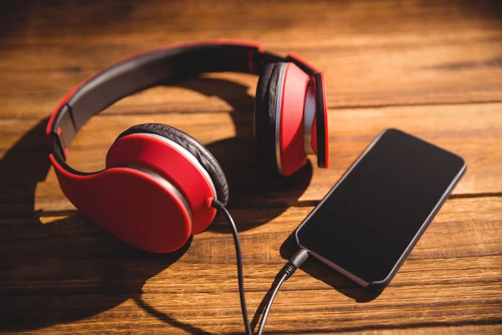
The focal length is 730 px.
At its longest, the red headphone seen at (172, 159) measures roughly 6.6 inches.
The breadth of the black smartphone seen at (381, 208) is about 2.5 inches.
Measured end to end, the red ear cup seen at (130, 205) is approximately 3.5 inches.
